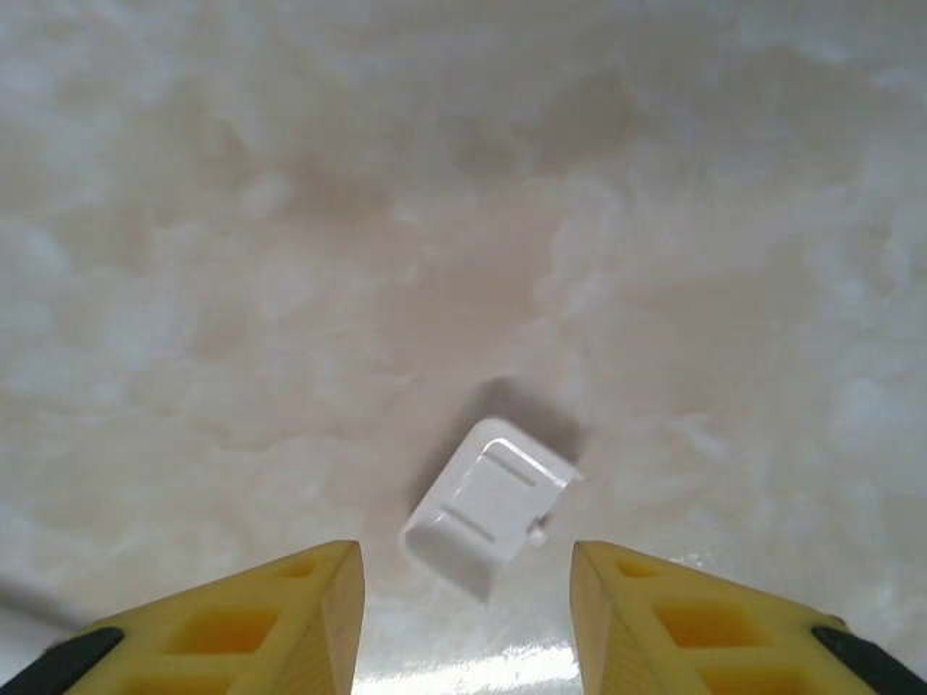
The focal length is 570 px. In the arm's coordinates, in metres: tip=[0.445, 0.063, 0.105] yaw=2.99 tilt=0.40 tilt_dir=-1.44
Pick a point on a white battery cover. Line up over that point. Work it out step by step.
White battery cover: at (490, 507)
Spot straight below the gripper: (498, 441)
Error right in the picture ≈ -0.003 m
Error up in the picture ≈ -0.022 m
Picture right, in the arm's axes = (cos(yaw), sin(yaw)) = (cos(2.99), sin(2.99)) = (-0.989, 0.151)
Picture up, in the arm's axes = (-sin(yaw), cos(yaw)) = (-0.151, -0.989)
Move = error right × picture right + error up × picture up = -0.003 × (-0.989, 0.151) + (-0.022) × (-0.151, -0.989) = (0.006, 0.021) m
New position = tip + move = (0.445, 0.063) + (0.006, 0.021) = (0.451, 0.084) m
Length of the move = √(0.006² + 0.021²) = 0.022 m
Lined up to begin with (within 0.02 m)? 0.022 ≥ 0.02, so no
